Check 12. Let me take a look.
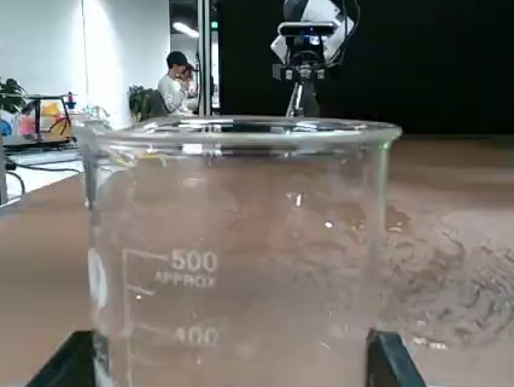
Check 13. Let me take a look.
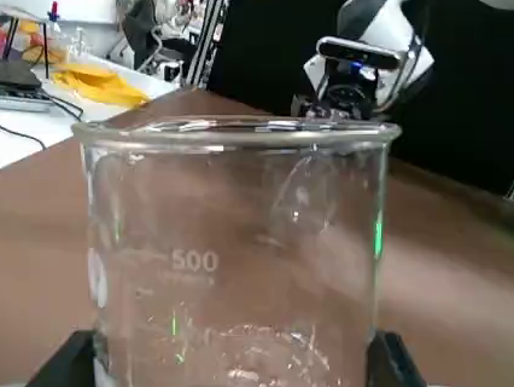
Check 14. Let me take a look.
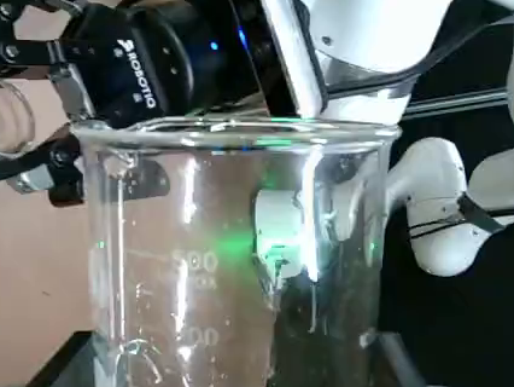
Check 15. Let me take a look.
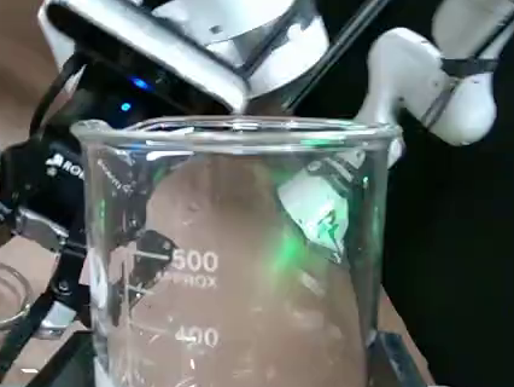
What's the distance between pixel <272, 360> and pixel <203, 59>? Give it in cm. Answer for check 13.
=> 152.2 cm
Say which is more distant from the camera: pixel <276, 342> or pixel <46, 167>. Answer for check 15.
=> pixel <46, 167>
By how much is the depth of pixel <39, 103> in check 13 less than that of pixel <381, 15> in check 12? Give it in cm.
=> 67.1 cm
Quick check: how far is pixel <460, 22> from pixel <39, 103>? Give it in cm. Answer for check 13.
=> 124.2 cm
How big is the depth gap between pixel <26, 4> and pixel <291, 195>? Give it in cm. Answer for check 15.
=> 70.3 cm
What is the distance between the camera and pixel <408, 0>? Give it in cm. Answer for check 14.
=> 31.9 cm
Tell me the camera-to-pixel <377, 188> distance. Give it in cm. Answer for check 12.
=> 13.5 cm
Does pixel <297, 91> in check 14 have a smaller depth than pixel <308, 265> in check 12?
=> no
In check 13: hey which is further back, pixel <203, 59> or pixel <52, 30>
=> pixel <203, 59>
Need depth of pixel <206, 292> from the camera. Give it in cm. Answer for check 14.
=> 12.3 cm
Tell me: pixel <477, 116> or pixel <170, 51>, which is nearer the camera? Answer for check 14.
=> pixel <170, 51>
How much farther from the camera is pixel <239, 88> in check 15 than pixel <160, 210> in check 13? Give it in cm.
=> 15.7 cm
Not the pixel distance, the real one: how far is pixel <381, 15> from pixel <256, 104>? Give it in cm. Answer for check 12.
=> 52.1 cm
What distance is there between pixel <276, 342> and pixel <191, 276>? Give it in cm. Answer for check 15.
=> 2.9 cm
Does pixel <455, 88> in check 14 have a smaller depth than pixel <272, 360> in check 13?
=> no
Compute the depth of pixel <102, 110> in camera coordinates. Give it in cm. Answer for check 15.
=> 29.9 cm
